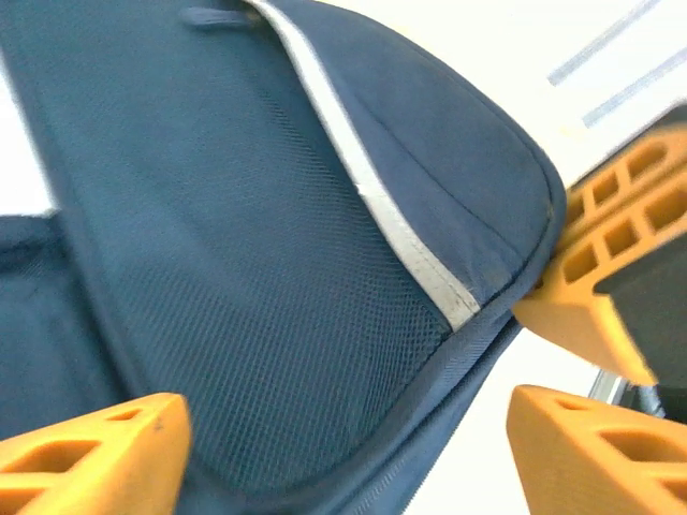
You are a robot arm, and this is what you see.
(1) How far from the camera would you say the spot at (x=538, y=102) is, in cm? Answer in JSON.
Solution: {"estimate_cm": 48.9}
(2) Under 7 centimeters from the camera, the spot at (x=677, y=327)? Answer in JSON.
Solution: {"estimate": false}
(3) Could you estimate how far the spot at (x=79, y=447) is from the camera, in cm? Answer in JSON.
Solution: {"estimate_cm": 7.2}
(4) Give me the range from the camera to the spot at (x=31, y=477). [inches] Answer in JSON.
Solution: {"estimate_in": 2.4}
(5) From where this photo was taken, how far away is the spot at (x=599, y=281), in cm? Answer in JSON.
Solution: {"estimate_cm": 8.5}
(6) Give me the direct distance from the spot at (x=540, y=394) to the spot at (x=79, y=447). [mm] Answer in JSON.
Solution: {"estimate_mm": 86}
